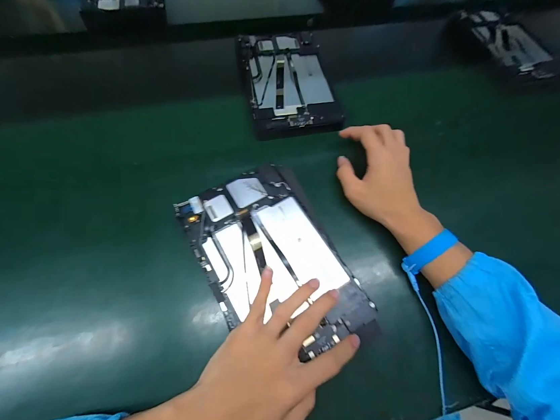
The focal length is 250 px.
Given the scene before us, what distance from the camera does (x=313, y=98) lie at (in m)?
0.422

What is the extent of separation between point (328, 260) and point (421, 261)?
0.366 feet

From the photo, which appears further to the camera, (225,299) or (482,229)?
(482,229)

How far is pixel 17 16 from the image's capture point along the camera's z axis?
0.830m

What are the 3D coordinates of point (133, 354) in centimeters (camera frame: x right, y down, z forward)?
(-26.3, 26.0, 44.2)

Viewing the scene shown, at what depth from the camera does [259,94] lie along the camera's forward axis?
41.9 centimetres

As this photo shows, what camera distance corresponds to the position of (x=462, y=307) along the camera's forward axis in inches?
10.48

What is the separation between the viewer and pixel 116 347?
16.39 inches

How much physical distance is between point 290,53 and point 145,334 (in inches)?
23.47

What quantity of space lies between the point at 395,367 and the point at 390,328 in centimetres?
4.1

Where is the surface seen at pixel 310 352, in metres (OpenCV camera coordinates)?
(0.032, 0.150, 0.257)

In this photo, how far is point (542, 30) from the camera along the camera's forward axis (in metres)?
1.251

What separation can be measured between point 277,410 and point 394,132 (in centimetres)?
35.9

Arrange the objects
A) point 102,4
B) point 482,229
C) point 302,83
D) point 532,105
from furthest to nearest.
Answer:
point 482,229, point 532,105, point 102,4, point 302,83

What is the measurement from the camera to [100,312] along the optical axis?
40.0 centimetres

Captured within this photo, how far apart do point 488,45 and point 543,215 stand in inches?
15.67

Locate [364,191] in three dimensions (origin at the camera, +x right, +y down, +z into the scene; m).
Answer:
(0.114, -0.026, 0.330)

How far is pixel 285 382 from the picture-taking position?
0.220 meters

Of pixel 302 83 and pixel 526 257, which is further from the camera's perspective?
pixel 526 257

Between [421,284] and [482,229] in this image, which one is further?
[482,229]

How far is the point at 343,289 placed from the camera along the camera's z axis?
285mm

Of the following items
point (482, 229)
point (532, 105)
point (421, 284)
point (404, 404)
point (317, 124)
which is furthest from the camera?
point (482, 229)

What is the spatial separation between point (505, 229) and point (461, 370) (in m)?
0.543
